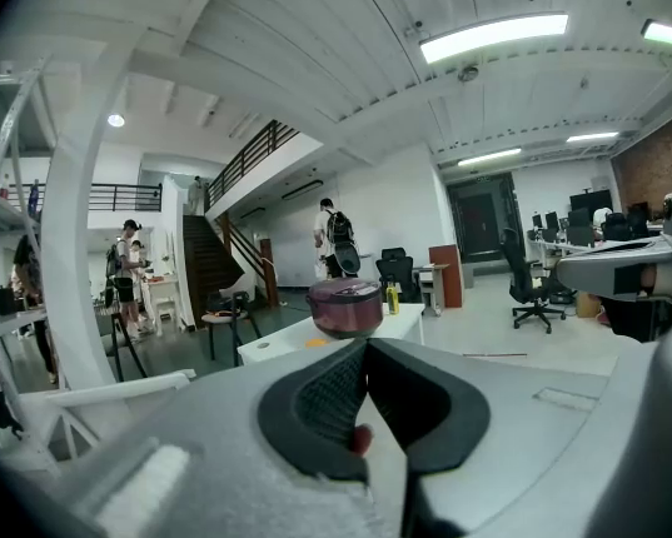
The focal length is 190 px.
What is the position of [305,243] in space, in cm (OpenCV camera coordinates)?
(-72.3, -60.6, 447.8)

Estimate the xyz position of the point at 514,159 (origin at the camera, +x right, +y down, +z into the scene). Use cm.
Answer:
(420.1, -252.8, 281.7)

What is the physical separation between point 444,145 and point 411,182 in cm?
110.6

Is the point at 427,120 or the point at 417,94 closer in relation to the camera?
the point at 417,94

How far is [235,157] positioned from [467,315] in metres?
6.042

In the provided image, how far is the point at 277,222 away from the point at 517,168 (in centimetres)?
643.5

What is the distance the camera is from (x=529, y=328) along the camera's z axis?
1.400 m

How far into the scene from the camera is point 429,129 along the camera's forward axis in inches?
88.01

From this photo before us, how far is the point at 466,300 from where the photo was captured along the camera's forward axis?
274.9 centimetres

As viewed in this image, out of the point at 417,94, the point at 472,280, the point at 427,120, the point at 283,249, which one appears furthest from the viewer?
the point at 283,249

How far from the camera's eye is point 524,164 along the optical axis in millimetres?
2743

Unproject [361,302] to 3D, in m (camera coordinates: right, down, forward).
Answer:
(0.089, 0.122, 0.681)

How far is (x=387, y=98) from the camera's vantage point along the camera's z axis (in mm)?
1611

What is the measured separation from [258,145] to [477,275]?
6.157m

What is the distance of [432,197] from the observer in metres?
2.691

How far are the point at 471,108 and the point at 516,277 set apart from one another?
7.638 feet

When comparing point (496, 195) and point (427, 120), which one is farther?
point (496, 195)

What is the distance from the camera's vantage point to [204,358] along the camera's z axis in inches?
66.46

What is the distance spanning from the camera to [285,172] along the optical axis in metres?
2.952

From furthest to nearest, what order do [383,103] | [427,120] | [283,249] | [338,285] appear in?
[283,249], [427,120], [383,103], [338,285]

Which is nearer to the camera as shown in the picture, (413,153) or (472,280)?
(413,153)

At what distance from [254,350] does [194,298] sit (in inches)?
98.94

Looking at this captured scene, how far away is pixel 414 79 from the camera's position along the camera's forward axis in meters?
1.295
